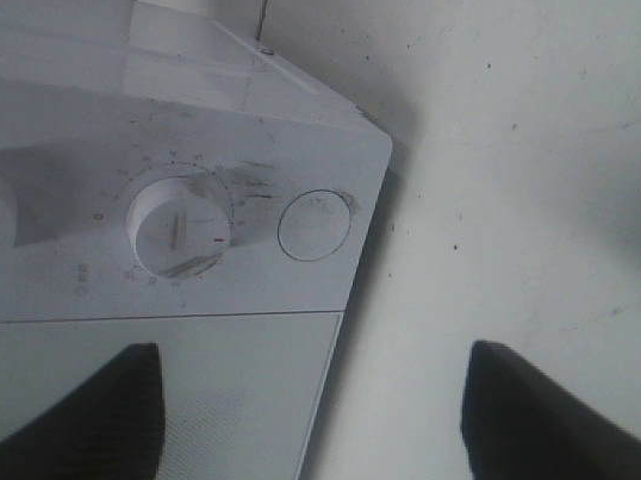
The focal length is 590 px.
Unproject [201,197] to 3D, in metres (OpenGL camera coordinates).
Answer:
(-0.044, 0.016, -0.221)

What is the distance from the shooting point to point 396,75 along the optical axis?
29.4 centimetres

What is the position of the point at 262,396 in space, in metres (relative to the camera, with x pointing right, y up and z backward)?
(-0.029, -0.078, -0.300)

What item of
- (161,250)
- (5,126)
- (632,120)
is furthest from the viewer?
(161,250)

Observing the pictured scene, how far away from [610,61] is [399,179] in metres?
0.115

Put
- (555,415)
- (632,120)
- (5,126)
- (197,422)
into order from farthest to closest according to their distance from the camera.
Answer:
1. (197,422)
2. (5,126)
3. (632,120)
4. (555,415)

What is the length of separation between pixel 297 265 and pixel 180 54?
0.429ft

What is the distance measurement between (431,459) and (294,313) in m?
0.087

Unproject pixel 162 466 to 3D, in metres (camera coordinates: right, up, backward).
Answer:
(-0.078, -0.111, -0.294)

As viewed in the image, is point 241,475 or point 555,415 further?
point 241,475

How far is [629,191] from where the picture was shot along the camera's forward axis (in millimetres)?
176

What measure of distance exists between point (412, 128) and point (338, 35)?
0.107 metres

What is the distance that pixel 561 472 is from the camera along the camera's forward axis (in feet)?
0.274

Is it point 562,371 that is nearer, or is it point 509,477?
point 509,477

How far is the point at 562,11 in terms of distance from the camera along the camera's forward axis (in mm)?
204

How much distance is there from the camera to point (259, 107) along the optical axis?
0.802 ft

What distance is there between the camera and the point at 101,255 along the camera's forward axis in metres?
0.232

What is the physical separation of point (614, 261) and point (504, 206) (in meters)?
0.050

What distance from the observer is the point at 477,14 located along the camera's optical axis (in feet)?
0.798

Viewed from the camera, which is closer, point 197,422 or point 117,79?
point 117,79

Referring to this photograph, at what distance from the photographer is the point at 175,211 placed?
219 millimetres

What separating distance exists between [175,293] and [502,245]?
13.4 cm

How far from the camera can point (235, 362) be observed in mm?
283
